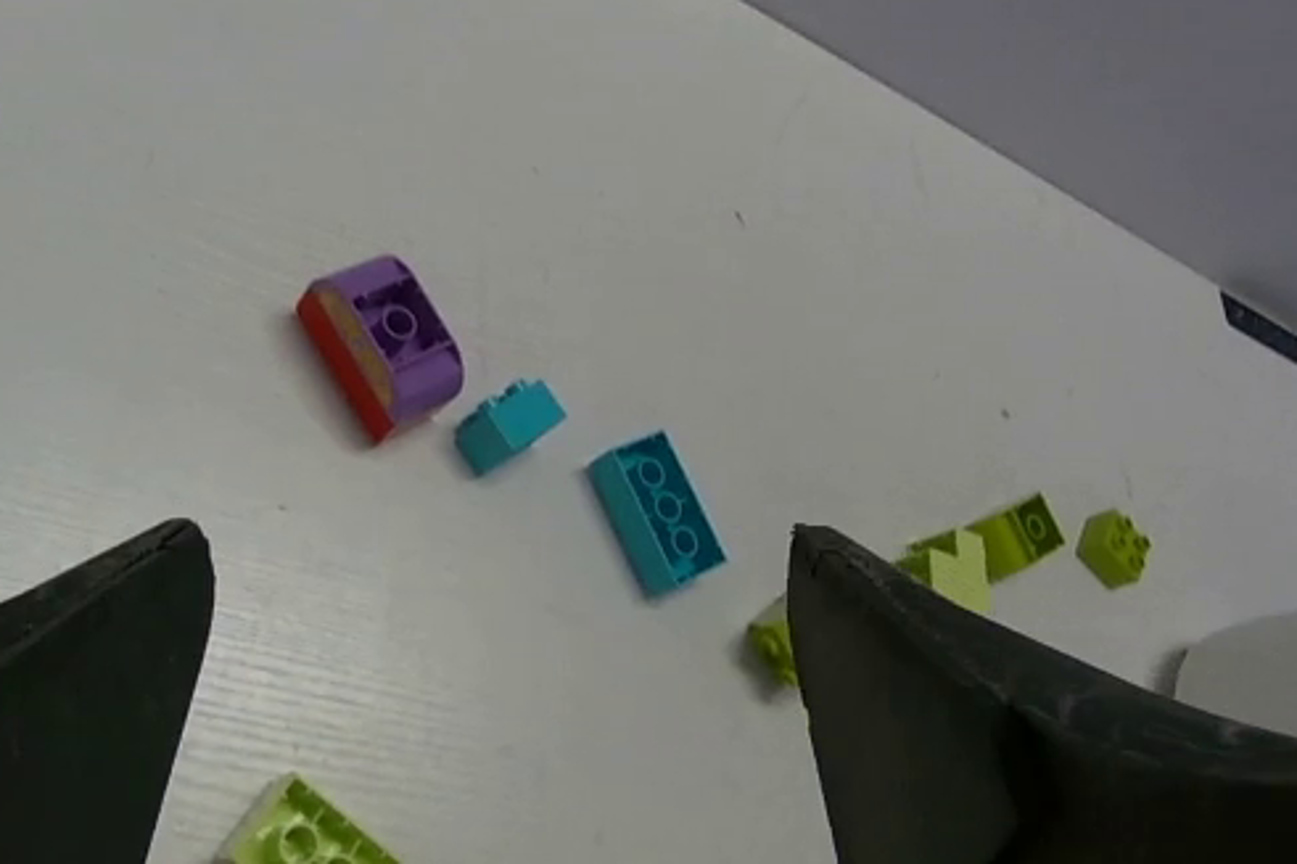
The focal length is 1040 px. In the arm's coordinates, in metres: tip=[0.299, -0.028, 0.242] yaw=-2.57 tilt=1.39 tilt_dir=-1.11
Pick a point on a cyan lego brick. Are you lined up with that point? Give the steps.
Cyan lego brick: at (653, 511)
Going straight down, the gripper lands at: (157, 768)
Offset right in the image ≈ 0.179 m
Offset up in the image ≈ 0.114 m
Image right, in the arm's axes = (cos(yaw), sin(yaw)) = (cos(-2.57), sin(-2.57)) = (-0.841, -0.541)
Image up, in the arm's axes = (-sin(yaw), cos(yaw)) = (0.541, -0.841)
Move = offset right × image right + offset up × image up = 0.179 × (-0.841, -0.541) + 0.114 × (0.541, -0.841) = (-0.089, -0.193) m
Target = tip + move = (0.299, -0.028) + (-0.089, -0.193) = (0.210, -0.221) m
Length of the move = √((-0.089)² + (-0.193)²) = 0.213 m
Lined up (within 0.02 m)? 0.213 ≥ 0.02, so no
